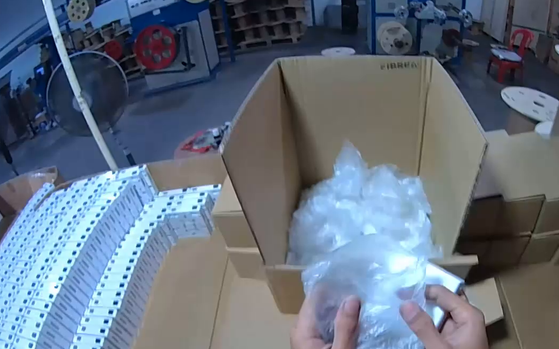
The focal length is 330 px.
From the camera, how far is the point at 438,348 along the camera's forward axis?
23.4cm

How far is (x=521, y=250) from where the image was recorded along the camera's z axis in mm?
525

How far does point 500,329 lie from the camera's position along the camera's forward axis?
17.92 inches

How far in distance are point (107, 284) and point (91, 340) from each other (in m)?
0.135

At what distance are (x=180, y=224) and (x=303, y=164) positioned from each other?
340 mm

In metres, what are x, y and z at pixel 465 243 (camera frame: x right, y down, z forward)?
(0.349, 0.123, 0.536)

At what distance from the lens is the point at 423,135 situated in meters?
0.637

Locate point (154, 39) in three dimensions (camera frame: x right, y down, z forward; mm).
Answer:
(-1958, -2101, 4470)

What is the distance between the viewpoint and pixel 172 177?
2.769ft

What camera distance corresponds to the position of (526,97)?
3.710ft

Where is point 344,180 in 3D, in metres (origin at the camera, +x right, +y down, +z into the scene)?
(0.123, 0.010, 0.616)

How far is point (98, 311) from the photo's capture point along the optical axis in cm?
56.7

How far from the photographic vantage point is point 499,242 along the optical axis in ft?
1.726

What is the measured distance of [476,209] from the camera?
484 mm
